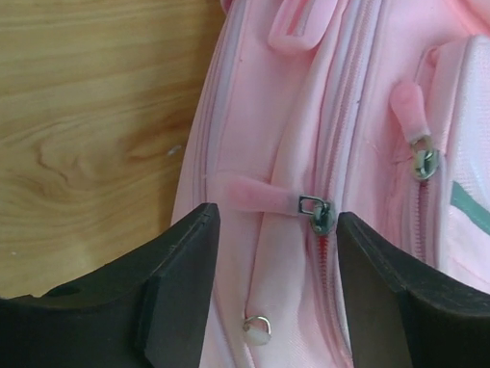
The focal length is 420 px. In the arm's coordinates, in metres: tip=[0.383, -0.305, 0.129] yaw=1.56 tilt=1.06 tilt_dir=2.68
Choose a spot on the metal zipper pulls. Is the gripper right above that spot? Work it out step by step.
Metal zipper pulls: at (314, 211)
Spot straight below the gripper: (267, 215)
Offset right in the picture ~ 0.011 m
Offset up in the picture ~ 0.002 m
Picture right, in the arm's axes = (cos(yaw), sin(yaw)) = (cos(1.56), sin(1.56)) = (0.011, 1.000)
Picture up, in the arm's axes = (-sin(yaw), cos(yaw)) = (-1.000, 0.011)
Move = offset right * picture right + offset up * picture up = 0.011 * (0.011, 1.000) + 0.002 * (-1.000, 0.011) = (-0.002, 0.011) m
New position = tip + move = (0.383, -0.305) + (-0.002, 0.011) = (0.381, -0.294) m
Distance to move = sqrt((-0.002)**2 + 0.011**2) = 0.011 m
Lined up (within 0.02 m)? 0.011 < 0.02, so yes
